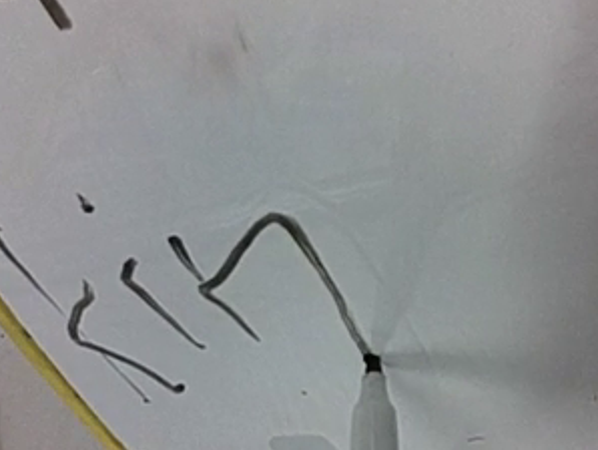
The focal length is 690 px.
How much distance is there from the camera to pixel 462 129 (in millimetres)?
98

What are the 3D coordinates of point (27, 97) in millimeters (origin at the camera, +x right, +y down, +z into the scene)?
(-46, -22, 111)

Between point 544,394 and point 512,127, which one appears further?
point 544,394

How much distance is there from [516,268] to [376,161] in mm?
31

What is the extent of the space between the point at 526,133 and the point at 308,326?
0.058m

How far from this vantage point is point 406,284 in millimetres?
120

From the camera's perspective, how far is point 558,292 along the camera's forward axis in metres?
0.113

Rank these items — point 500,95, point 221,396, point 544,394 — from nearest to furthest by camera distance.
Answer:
point 500,95 → point 544,394 → point 221,396

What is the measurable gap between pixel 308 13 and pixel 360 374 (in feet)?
0.251

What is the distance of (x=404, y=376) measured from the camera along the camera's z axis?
0.448ft

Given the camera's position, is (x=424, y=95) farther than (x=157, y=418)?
No

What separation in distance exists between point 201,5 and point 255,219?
3.9cm

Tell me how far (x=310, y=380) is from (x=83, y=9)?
8.7 cm

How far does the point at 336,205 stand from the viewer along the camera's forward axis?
11.3cm

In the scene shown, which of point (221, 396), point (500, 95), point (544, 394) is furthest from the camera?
point (221, 396)

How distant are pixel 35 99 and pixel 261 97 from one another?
0.040m

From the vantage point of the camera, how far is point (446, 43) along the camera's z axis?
0.090 meters

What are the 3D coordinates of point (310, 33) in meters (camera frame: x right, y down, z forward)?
(0.001, -0.027, 0.094)

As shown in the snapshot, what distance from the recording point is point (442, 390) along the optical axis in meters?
0.137

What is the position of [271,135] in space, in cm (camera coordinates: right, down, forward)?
(-0.4, -1.4, 10.7)

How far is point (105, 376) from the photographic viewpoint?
159 millimetres

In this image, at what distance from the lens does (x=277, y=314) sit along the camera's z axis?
0.132 metres

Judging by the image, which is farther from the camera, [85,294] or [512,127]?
[85,294]
